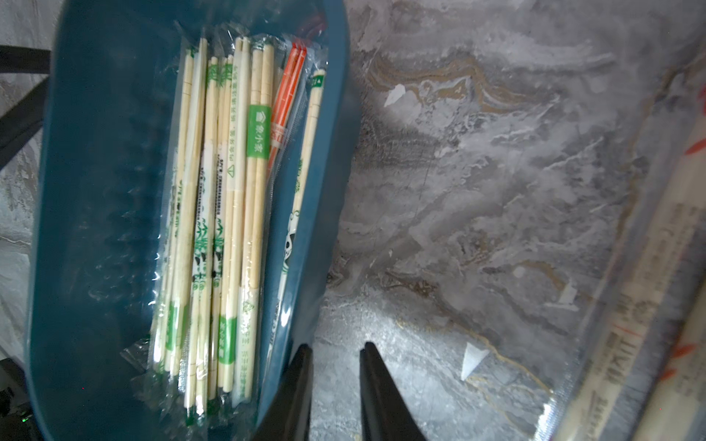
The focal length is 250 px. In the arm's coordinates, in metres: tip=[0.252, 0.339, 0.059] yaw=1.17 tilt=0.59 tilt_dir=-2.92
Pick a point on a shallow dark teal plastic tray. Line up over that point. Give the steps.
Shallow dark teal plastic tray: pixel (118, 39)
Spot straight below the gripper: (371, 314)
Error right in the picture: about -0.140 m
Error up in the picture: about 0.147 m
Picture right, in the arm's axes = (cos(yaw), sin(yaw)) = (cos(1.17), sin(1.17)) = (0.390, 0.921)
Picture up, in the arm's axes = (-sin(yaw), cos(yaw)) = (-0.921, 0.390)
Move = error right * picture right + error up * picture up = -0.140 * (0.390, 0.921) + 0.147 * (-0.921, 0.390) = (-0.190, -0.072) m
Target = tip + move = (0.252, 0.339) + (-0.190, -0.072) = (0.062, 0.267) m
Length of the move = sqrt((-0.190)^2 + (-0.072)^2) = 0.203 m
Lined up before moving (within 0.02 m)? 0.203 >= 0.02, so no
